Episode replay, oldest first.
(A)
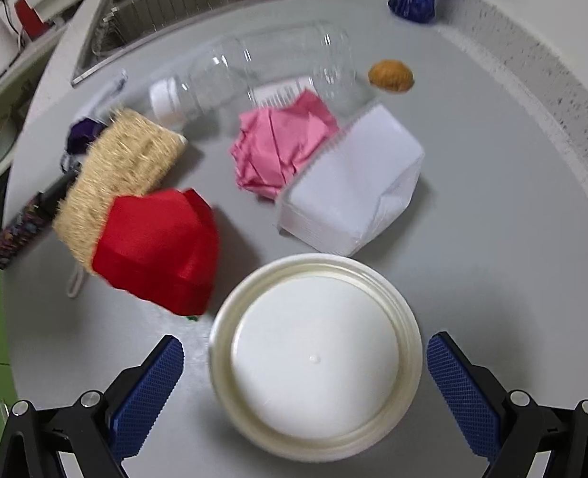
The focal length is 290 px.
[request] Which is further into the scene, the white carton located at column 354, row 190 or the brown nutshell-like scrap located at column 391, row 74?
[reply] the brown nutshell-like scrap
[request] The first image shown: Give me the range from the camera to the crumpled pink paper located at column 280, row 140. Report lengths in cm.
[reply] 13.8 cm
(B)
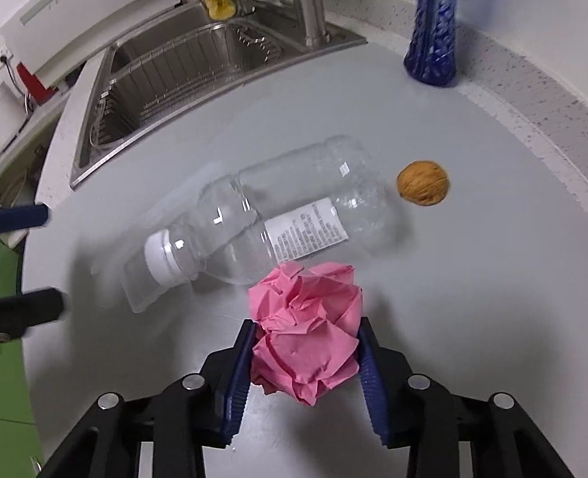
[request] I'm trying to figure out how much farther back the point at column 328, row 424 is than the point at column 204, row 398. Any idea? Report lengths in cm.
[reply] 5.3 cm
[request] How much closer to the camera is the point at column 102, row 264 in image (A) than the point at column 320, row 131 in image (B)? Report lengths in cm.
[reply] 10.7 cm
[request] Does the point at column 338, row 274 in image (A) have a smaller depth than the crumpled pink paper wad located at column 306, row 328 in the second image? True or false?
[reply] false
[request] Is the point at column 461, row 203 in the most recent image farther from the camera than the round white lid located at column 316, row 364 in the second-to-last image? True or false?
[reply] true
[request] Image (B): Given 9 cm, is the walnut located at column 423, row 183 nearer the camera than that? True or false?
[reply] false
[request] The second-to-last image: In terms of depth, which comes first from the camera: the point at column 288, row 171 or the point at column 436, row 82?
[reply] the point at column 288, row 171
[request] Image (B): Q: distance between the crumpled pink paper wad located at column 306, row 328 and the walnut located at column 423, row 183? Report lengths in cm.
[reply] 12.2 cm
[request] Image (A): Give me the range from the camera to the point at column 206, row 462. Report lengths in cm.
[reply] 11.5 cm
